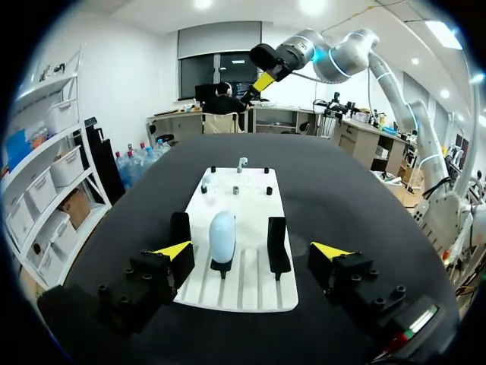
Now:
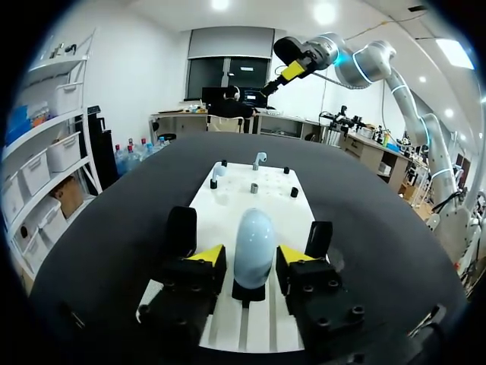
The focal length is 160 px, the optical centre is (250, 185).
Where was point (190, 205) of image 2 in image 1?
[186, 209]
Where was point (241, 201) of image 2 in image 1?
[225, 202]
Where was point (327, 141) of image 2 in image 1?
[323, 128]
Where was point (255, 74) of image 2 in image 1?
[247, 67]
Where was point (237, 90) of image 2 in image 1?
[229, 86]
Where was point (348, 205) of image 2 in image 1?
[321, 198]
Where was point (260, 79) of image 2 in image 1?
[252, 71]
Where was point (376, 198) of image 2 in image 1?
[354, 188]
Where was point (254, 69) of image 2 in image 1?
[245, 61]
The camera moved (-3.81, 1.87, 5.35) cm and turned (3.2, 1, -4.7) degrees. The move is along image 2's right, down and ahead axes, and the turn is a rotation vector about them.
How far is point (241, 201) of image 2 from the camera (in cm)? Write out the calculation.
In image 1: (225, 202)
Lens distortion: small
Corrected for the turn = (225, 202) rotated by (-3.2, -1, 4.7) degrees = (220, 209)
Disparity in x = 220 − 241 = -21 px
Pixels from centre = 220 − 250 = -30 px
Depth = (focal length × move right − pixels from centre × move ahead) ÷ disparity = (160 × (-3.81) − (-30) × 5.35) ÷ (-21) = (-609.6 − (-160.5)) ÷ (-21) = -449.1 ÷ (-21) = 21.4 cm
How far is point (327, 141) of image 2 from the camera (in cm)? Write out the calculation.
In image 1: (323, 128)
Lens distortion: too large to triangulate
Estimated depth ≈ 228.5 cm
